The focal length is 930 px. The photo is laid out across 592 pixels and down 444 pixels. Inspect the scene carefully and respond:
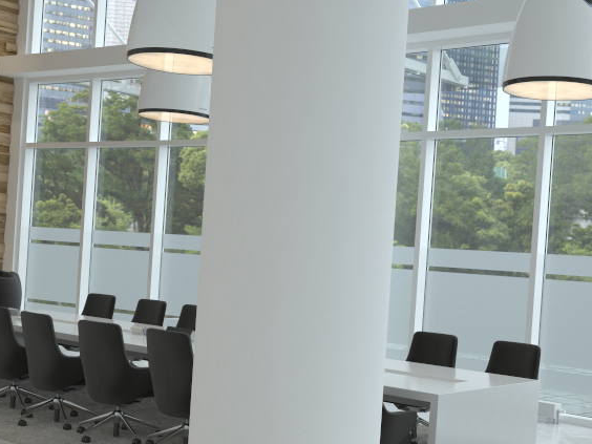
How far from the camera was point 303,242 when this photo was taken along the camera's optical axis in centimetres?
290

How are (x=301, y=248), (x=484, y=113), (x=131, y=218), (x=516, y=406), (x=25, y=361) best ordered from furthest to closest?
(x=131, y=218)
(x=484, y=113)
(x=25, y=361)
(x=516, y=406)
(x=301, y=248)

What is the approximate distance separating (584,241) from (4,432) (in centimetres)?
609

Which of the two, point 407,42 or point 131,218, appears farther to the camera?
point 131,218

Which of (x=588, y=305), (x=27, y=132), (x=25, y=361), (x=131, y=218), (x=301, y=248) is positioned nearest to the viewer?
(x=301, y=248)

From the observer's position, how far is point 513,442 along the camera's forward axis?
22.5 feet

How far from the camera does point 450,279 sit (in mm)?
11012

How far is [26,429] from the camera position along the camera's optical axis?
7.80 metres

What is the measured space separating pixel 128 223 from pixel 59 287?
190 centimetres

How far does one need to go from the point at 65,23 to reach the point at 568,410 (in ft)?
34.8

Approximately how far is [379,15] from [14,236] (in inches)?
554

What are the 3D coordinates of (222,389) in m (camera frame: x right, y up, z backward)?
(-0.23, -0.53, -2.95)

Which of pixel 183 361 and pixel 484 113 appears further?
pixel 484 113

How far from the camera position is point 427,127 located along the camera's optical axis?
1121cm

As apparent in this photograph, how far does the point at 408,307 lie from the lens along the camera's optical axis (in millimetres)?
11398

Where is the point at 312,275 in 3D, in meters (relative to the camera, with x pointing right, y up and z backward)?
(0.05, -0.17, -2.89)

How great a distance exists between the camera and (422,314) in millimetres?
11237

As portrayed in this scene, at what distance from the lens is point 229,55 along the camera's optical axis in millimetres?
3041

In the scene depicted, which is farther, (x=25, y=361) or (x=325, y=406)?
(x=25, y=361)

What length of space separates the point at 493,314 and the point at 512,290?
14.7 inches

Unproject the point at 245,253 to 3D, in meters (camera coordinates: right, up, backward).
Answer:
(-0.16, -0.10, -2.94)

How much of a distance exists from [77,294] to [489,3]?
828 centimetres

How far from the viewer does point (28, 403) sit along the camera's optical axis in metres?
9.03
